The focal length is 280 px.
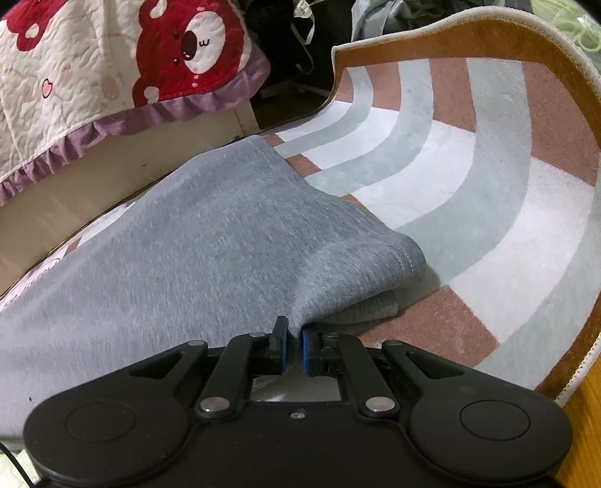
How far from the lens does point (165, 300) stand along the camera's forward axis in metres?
0.172

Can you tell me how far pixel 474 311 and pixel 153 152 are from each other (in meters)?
0.505

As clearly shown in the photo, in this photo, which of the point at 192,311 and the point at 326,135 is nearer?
the point at 192,311

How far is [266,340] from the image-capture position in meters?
0.097

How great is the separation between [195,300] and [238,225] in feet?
0.212

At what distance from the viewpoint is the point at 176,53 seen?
322 mm

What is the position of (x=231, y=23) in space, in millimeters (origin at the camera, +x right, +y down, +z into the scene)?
(-96, -355, 305)

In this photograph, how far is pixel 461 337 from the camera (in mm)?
123

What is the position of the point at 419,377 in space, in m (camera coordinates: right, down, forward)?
(0.033, 0.033, 0.062)

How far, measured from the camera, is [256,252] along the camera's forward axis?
18.0cm

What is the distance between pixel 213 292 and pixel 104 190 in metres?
0.423

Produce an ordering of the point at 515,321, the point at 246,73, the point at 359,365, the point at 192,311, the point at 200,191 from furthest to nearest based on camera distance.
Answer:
the point at 246,73 > the point at 200,191 > the point at 192,311 > the point at 515,321 > the point at 359,365

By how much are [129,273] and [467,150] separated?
29.9cm

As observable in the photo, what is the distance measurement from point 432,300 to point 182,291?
0.159m

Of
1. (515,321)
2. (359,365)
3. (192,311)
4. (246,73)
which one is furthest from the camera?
(246,73)

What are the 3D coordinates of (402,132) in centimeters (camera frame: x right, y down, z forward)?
(11.9, -13.4, 26.7)

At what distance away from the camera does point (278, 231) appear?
18.7 centimetres

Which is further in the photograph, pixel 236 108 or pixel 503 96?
pixel 236 108

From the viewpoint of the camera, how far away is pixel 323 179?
277 mm

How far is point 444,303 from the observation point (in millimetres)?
141

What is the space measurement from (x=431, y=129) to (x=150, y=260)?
28.3 cm

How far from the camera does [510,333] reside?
0.355 feet

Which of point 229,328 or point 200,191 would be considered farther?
point 200,191
